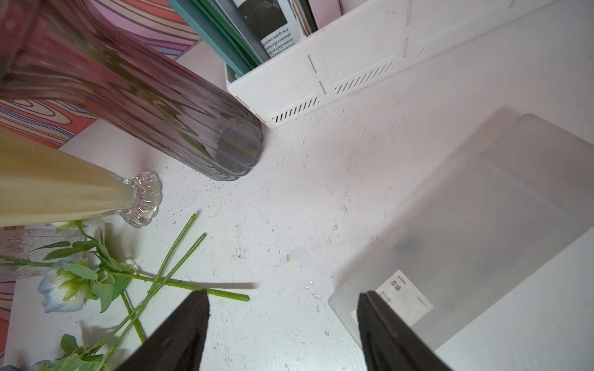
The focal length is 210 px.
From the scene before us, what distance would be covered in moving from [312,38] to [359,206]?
15.4 centimetres

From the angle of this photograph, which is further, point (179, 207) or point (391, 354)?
point (179, 207)

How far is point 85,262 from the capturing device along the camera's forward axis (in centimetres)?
36.8

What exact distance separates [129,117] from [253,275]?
19.9 centimetres

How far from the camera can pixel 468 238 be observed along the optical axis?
157mm

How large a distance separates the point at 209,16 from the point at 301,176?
16.5 centimetres

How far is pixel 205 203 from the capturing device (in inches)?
12.34

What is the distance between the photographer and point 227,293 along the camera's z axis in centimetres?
25.4

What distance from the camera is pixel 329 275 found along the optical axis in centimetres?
21.9

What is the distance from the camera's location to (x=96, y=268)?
37.8cm

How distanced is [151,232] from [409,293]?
1.253ft

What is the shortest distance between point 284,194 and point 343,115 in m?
0.113

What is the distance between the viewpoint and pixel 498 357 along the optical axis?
0.158 meters

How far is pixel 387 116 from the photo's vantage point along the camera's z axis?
222 millimetres

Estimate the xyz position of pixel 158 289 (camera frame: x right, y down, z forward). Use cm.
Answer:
(-19.3, 14.7, 31.2)

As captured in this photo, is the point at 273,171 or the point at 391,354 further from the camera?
the point at 273,171

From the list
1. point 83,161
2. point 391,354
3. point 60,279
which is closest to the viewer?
point 391,354

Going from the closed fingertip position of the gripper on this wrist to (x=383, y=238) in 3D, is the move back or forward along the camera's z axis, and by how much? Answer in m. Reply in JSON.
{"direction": "forward", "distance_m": 0.108}

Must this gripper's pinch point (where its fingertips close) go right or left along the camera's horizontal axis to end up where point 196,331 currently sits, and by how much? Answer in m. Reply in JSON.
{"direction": "left", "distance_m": 0.036}

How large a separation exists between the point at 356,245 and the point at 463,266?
0.275 feet

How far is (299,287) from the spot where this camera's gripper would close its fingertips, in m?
0.147

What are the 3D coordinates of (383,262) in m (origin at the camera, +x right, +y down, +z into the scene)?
(0.083, 0.062, 0.178)

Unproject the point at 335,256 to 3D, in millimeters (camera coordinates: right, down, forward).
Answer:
(52, 70, 219)

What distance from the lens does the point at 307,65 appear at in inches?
7.84

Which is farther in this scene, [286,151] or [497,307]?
[286,151]

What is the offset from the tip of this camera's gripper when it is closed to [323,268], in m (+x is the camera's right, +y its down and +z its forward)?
(0.039, 0.033, 0.127)

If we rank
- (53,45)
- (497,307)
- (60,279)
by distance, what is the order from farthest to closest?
1. (60,279)
2. (497,307)
3. (53,45)
